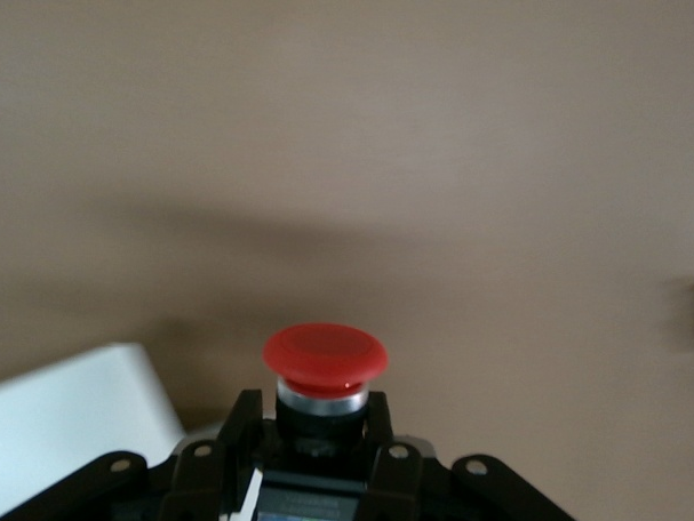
Is a button visible? Reply YES or NO. -> YES
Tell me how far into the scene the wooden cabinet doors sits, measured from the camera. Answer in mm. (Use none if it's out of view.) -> none
